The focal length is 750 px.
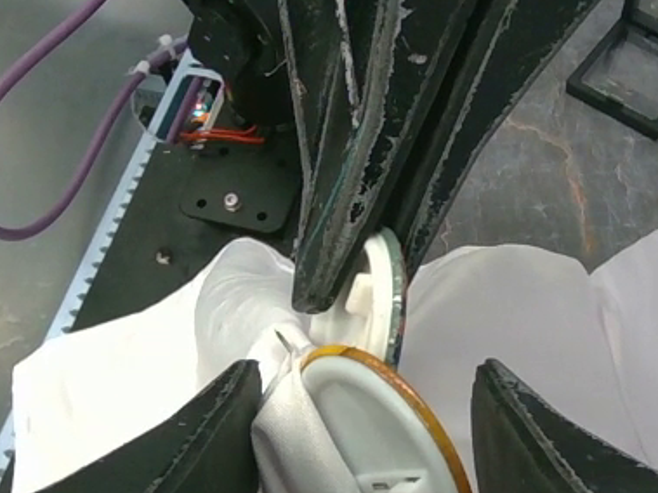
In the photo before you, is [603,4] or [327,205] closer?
[327,205]

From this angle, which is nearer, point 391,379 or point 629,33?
point 391,379

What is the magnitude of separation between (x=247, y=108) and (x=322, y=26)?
319 mm

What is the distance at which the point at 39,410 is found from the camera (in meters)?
0.414

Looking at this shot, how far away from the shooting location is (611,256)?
0.437 metres

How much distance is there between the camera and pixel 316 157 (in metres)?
0.155

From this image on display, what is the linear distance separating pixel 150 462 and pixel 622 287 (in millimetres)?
387

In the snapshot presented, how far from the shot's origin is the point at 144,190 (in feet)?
1.609

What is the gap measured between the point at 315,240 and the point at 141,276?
1.099 ft

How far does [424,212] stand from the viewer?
13.5 cm

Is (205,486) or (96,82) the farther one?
(96,82)

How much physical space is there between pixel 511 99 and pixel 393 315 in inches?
1.65

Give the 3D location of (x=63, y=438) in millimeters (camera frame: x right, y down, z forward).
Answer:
(-143, 104, 409)

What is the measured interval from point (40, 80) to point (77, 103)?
0.119 feet

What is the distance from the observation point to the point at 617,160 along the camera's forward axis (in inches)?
18.42

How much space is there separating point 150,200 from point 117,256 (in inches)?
1.66

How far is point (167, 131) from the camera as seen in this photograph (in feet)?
1.689

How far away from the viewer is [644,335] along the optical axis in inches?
16.20

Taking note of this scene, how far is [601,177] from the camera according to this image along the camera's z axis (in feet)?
1.518

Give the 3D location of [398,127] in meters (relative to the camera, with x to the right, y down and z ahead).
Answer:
(0.012, -0.020, 0.128)

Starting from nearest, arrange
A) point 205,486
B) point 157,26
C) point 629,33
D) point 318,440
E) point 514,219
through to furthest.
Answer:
point 205,486, point 318,440, point 514,219, point 629,33, point 157,26

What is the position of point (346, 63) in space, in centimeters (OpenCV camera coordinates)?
(0.4, -3.4, 14.3)

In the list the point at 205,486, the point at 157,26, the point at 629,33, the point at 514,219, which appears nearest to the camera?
the point at 205,486
